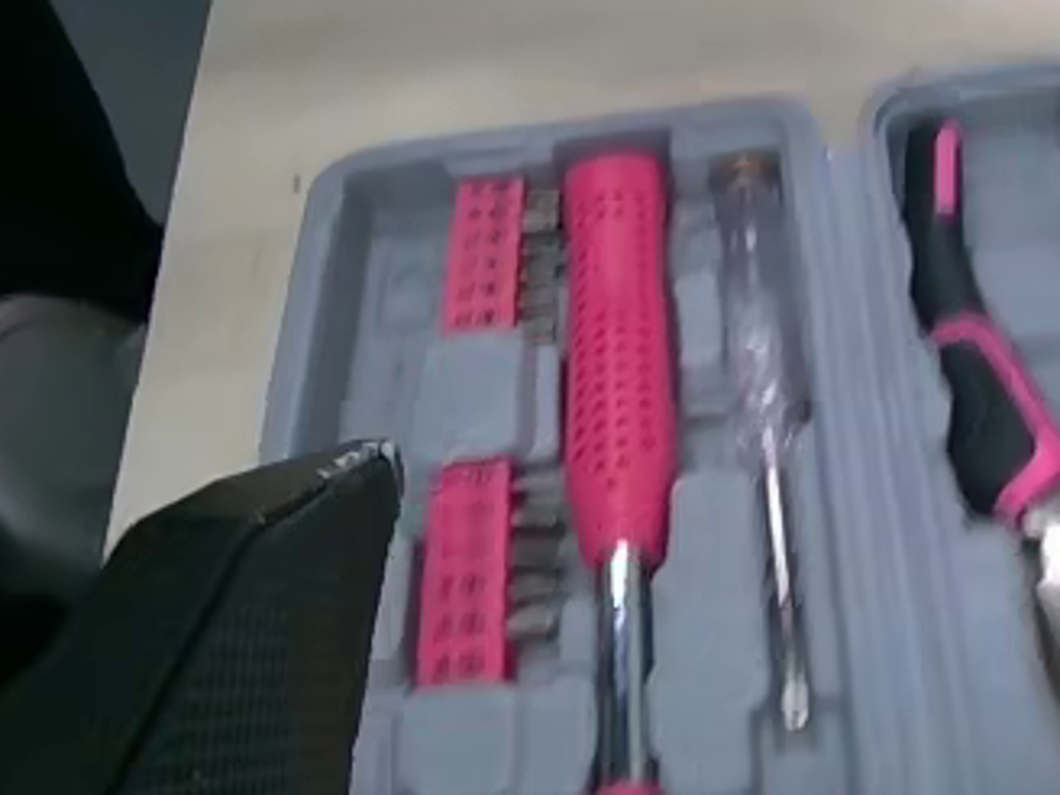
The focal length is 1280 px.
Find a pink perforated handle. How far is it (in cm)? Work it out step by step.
Pixel: (618, 334)
Edges: (565, 360), (669, 359)
Size in the image = sqrt((669 - 565)^2 + (360 - 359)^2) = 104 px
Actual size: about 2.1 cm
Depth = focal length * actual size / size in the image = 1280 * 2.1 / 104 = 25.8 cm
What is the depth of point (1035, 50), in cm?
31.6
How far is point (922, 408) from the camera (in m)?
0.245
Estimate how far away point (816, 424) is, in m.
0.246
